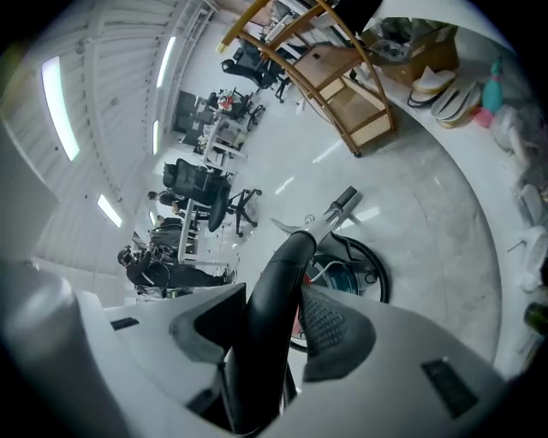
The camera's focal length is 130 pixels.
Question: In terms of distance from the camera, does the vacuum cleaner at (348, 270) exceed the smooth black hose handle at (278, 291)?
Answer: yes

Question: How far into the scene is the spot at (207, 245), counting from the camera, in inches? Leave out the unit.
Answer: 154.5

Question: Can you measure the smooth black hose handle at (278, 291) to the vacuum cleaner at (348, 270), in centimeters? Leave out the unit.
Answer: 51.1

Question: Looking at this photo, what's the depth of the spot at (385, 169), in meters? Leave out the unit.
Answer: 0.494

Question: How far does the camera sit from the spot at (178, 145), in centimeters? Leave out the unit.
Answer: 385.5

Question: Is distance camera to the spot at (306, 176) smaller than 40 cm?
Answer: no

